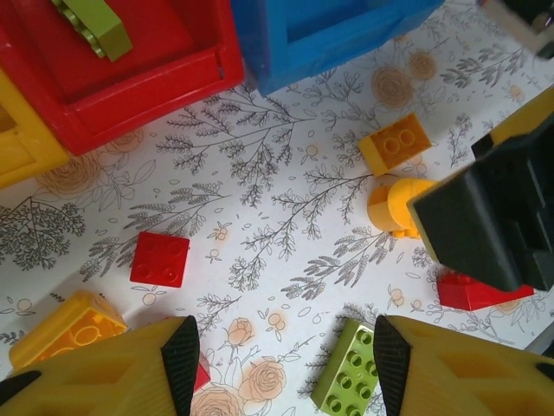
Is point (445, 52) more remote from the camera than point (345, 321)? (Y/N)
Y.
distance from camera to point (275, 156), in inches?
Approx. 10.2 inches.
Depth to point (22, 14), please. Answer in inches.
Approx. 8.9 inches.
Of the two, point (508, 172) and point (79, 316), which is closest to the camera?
Point (508, 172).
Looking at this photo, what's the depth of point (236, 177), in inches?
Approx. 9.8 inches.
